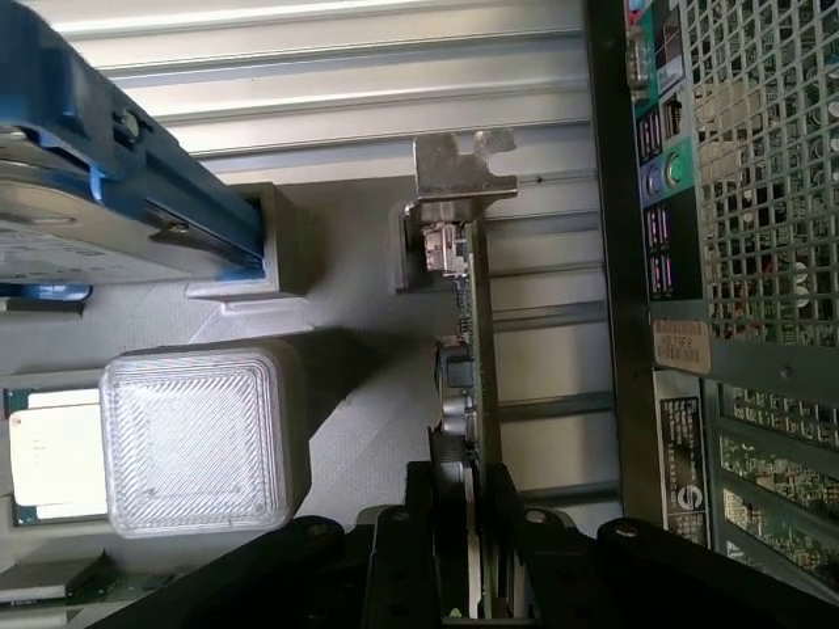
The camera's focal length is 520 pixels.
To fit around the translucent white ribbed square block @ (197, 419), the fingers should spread 1.1 inches.
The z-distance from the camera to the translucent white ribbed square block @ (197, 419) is 3.0 inches.
